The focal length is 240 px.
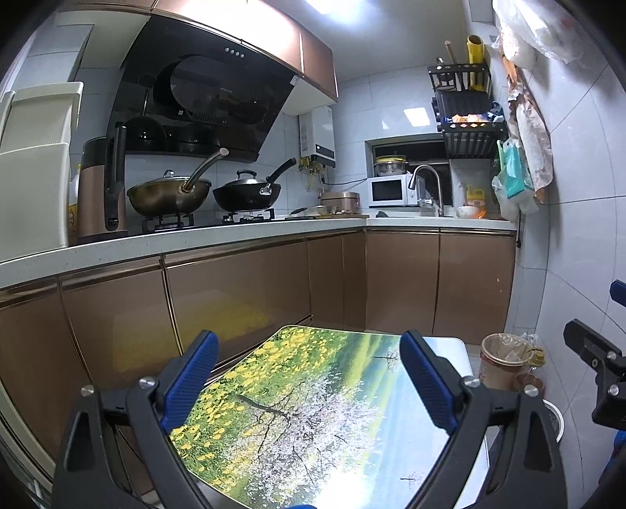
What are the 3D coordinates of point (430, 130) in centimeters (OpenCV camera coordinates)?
(95.9, -105.6, 151.7)

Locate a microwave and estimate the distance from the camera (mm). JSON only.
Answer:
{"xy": [391, 191], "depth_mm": 1774}

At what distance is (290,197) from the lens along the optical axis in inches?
66.98

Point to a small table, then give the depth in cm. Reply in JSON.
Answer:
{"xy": [297, 411], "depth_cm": 40.4}

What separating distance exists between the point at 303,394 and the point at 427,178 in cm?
190.0

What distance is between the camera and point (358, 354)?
59.8 centimetres

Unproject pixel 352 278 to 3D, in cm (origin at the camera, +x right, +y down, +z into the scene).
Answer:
(23.0, 8.3, 129.8)

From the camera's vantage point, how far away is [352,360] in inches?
22.65

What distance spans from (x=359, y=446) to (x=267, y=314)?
0.534 meters

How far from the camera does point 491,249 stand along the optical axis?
100.3 centimetres

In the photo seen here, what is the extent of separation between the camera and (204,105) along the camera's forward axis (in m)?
0.759

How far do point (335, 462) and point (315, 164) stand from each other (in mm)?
1904

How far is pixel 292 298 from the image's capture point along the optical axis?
2.886 ft

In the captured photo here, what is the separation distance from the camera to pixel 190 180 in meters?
0.626

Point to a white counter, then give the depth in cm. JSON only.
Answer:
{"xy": [196, 243], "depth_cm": 54.2}

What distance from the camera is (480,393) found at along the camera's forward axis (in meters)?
0.060

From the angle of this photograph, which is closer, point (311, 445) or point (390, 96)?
point (311, 445)

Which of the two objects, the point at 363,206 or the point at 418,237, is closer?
the point at 418,237

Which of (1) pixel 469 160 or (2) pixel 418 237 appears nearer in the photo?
(2) pixel 418 237

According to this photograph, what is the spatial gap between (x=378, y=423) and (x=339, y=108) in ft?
7.597
